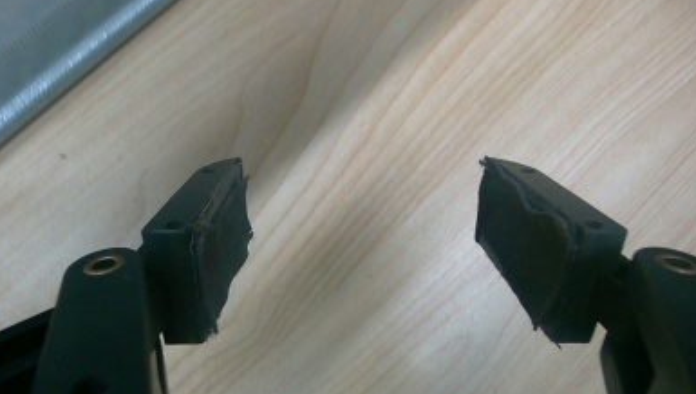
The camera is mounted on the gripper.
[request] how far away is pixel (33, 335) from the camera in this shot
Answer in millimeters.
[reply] 65 mm
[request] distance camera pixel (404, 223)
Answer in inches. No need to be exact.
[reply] 6 in
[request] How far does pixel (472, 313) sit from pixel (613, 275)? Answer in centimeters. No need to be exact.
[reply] 8 cm
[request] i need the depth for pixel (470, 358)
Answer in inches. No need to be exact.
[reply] 6 in
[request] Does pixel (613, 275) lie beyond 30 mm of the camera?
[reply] Yep
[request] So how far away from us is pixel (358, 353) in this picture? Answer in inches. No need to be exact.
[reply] 6 in
